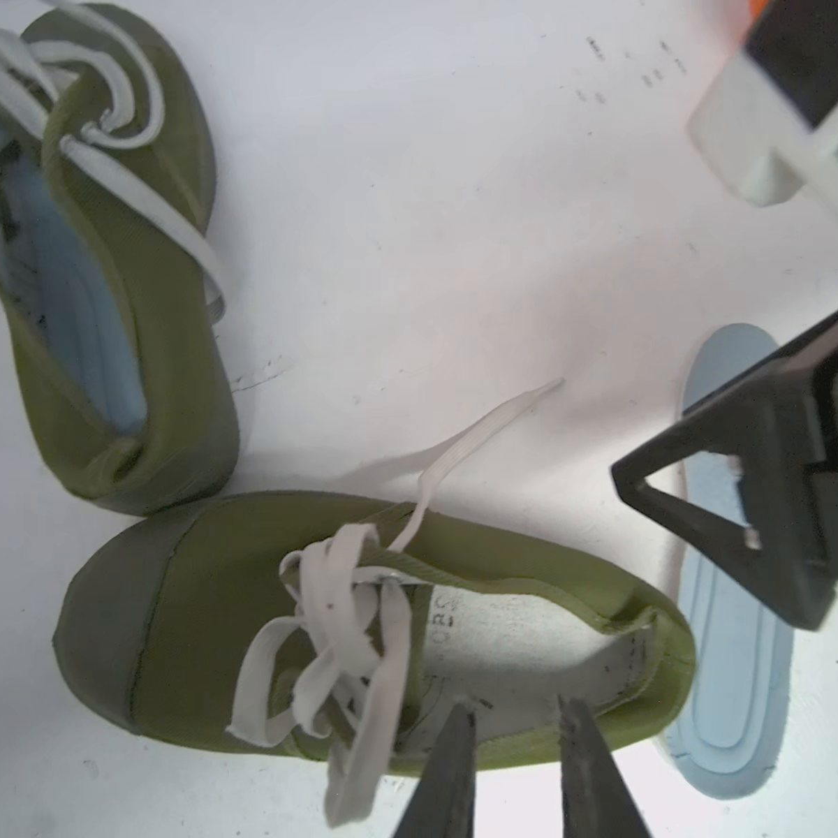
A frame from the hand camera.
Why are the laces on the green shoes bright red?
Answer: The laces aren't red; they are white.
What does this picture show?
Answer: It shows two olive green lace-up shoes and a light blue insole on a white surface, with robot gripper parts in view.
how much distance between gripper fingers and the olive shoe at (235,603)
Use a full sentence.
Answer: Measured at the fingertips, my distance to the olive shoe at (235,603) is 0.148 m.
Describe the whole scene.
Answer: A pair of olive green shoes with white laces sits on a scuffed white surface, one at the upper left and the other lying across the bottom. A light blue insole lies on the right, partly hidden by a black gripper part. Two dark gripper tips also reach in from the bottom edge.
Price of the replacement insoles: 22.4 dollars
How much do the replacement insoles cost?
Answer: 22.4 dollars
